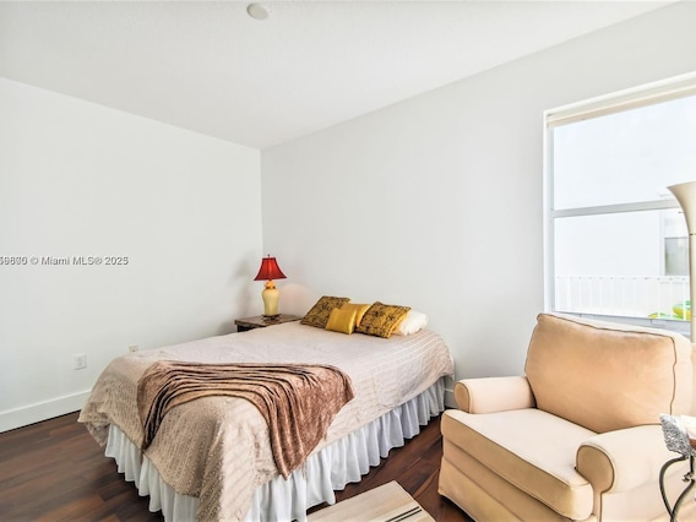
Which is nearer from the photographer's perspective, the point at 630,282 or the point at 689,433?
the point at 689,433

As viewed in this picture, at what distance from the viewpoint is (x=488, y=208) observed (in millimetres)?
2535

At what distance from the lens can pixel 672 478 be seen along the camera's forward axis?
128cm

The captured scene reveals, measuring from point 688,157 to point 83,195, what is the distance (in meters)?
4.28

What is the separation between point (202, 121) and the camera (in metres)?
3.41

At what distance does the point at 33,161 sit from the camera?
2.76 m

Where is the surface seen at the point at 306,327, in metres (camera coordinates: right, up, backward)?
(-0.36, -0.59, -3.11)

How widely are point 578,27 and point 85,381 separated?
4.44 metres

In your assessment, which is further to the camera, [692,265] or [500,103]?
[500,103]

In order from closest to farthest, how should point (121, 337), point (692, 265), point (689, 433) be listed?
point (689, 433), point (692, 265), point (121, 337)

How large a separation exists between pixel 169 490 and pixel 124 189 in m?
2.61

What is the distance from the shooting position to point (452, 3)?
182 centimetres

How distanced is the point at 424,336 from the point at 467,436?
112 cm

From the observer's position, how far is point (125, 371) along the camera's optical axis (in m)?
2.01

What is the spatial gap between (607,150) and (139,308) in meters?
3.94

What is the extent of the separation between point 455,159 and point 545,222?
820 mm

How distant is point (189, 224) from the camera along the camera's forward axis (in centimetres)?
365

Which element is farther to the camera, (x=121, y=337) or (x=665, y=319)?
(x=121, y=337)

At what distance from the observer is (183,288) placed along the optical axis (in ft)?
11.8

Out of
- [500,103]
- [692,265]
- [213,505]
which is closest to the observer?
[213,505]

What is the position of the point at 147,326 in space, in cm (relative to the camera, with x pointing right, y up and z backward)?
(-186, -61, -334)

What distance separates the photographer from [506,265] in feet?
8.03

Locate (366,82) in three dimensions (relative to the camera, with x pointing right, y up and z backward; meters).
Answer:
(0.15, 1.36, -2.66)
